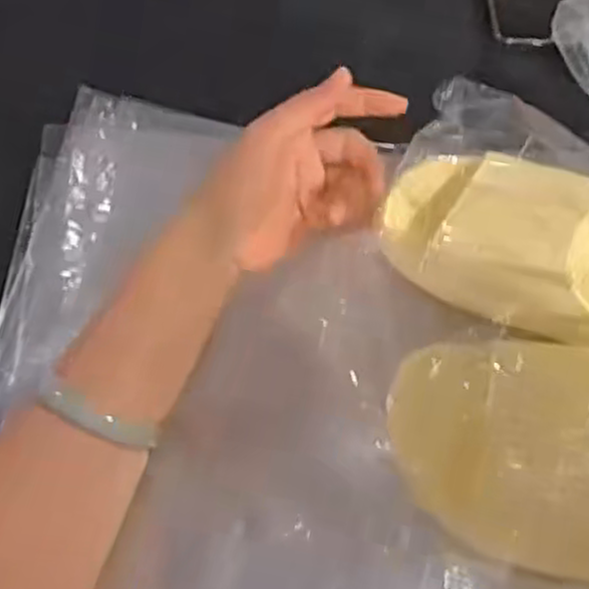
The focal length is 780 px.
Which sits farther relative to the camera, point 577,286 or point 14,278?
point 14,278

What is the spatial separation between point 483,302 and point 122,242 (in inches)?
8.47

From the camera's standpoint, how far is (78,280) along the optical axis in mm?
455

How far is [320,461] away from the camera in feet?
1.340

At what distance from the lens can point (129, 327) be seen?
0.391 meters

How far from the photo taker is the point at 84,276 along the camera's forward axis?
457mm

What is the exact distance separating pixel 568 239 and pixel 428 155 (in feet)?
0.344

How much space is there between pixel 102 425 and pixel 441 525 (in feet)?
0.561

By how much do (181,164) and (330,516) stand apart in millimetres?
231

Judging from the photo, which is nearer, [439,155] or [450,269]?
[450,269]

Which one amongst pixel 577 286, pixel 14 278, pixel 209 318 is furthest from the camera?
pixel 14 278

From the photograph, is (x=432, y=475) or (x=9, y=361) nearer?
(x=432, y=475)

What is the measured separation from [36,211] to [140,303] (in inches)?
4.70

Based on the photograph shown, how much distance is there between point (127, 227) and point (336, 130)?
0.138 metres

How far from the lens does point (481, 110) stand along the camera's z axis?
45.0 centimetres

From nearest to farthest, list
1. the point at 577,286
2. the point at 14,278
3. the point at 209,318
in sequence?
the point at 577,286 < the point at 209,318 < the point at 14,278

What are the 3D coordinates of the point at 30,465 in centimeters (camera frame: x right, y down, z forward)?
(-11.8, 7.5, 37.5)

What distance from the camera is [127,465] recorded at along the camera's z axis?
1.327ft

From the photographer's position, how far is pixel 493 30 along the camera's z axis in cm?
54.8

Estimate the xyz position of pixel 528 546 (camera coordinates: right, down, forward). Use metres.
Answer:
(0.114, 0.120, 0.386)

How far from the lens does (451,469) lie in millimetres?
396

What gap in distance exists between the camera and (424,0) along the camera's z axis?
22.09 inches

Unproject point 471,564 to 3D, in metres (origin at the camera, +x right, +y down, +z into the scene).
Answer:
(0.086, 0.128, 0.386)
